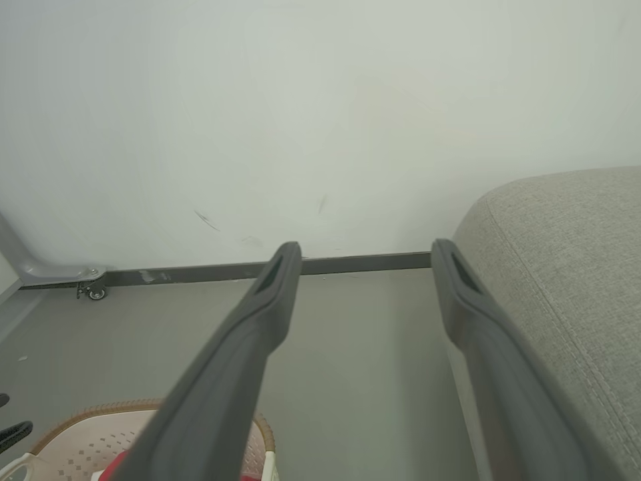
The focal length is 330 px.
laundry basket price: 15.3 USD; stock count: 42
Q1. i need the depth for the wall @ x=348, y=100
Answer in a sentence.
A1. I'd estimate 580 millimetres.

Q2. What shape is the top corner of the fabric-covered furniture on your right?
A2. Rounded

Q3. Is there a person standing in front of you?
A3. No, there isn't.

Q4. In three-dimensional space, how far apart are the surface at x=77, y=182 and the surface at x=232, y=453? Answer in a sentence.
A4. The distance is about 844 millimetres.

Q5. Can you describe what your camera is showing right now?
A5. Two grey gripper fingers reach over a grey floor towards a pale wall, with a grey fabric-covered piece of furniture on the right and a light perforated basket at the lower left.

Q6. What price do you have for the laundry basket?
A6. 15.3 USD

